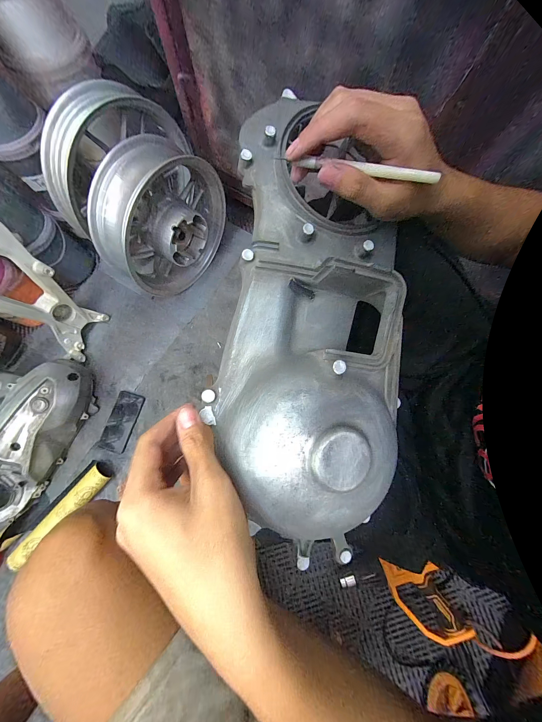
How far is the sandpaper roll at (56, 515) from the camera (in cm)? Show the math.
Opposite edges: (107, 466), (7, 567)
Physical size across the view ~ 36.8 cm
Size in the image = sqrt((107 - 7)**2 + (567 - 466)**2) = 142 px
Focal length ~ 250 px
Depth = focal length * physical size / size in the image = 250 * 36.8 / 142 = 64.8 cm
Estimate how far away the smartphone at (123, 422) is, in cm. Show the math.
Opposite edges: (135, 393), (108, 451)
Physical size across the view ~ 18.9 cm
Size in the image = sqrt((135 - 108)**2 + (451 - 393)**2) = 64 px
Depth = focal length * physical size / size in the image = 250 * 18.9 / 64 = 73.8 cm
